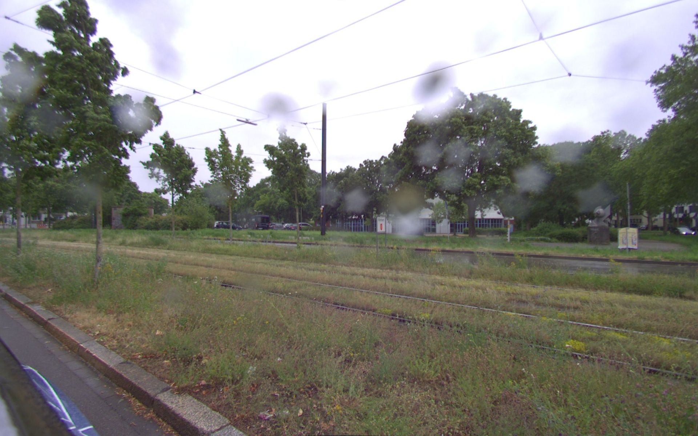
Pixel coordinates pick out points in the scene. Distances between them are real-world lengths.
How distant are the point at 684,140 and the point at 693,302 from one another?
28.4 m

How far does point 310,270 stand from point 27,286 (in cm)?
677

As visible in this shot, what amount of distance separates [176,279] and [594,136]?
255ft

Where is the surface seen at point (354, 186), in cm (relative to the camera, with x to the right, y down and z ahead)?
(138, -372, 4644)

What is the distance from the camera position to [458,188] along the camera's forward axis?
1055 inches

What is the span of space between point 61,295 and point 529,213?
173 ft

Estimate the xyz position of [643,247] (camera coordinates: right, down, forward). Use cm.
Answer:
(1320, 130, 1595)

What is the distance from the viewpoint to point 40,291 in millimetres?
7110

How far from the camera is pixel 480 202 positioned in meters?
33.1

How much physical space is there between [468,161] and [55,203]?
5739 cm

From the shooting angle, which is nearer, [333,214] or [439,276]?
[439,276]

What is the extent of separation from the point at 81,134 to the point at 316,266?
24.6ft

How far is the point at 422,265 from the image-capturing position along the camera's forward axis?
11438 mm

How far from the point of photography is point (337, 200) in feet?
169

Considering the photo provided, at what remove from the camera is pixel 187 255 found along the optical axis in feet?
54.0

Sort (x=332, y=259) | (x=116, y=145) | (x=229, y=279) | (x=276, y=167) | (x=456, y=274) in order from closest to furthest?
(x=116, y=145)
(x=229, y=279)
(x=456, y=274)
(x=332, y=259)
(x=276, y=167)

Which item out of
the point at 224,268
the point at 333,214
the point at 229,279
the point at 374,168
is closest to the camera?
the point at 229,279

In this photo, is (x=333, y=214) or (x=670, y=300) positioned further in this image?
(x=333, y=214)

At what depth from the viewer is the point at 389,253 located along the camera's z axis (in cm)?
1464

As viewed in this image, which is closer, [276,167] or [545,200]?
[276,167]

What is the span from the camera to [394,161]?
118ft

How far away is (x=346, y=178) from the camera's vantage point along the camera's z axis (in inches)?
2102

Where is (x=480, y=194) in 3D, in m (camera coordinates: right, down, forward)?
(12.15, -1.93, 32.19)
